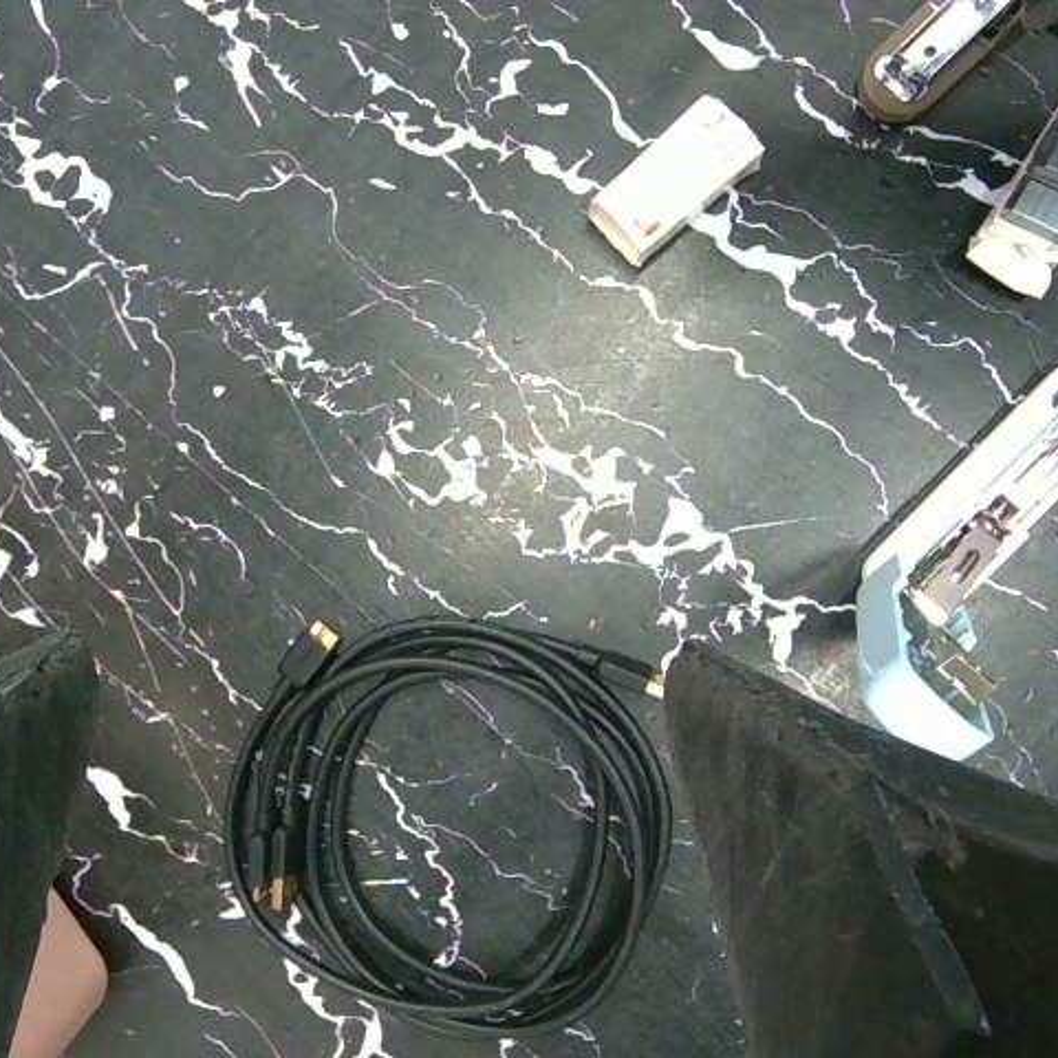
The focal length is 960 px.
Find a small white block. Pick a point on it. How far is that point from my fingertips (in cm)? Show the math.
Where the fingertips would meet: pixel (377, 652), depth: about 14.9 cm
Small white block: pixel (699, 159), depth: about 32.6 cm
Forward = object depth - fingertip depth = 32.6 - 14.9 = 17.7 cm
Right of the fingertips: about 10.8 cm
Down from the fingertips: about -14.8 cm
Straight-line distance = sqrt(forward^2 + right^2 + down^2) = sqrt(17.7^2 + 10.8^2 + (-14.8)^2) = 25.5 cm
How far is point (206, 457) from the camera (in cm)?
38.2
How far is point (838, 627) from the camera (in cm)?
33.7
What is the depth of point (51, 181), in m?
0.39
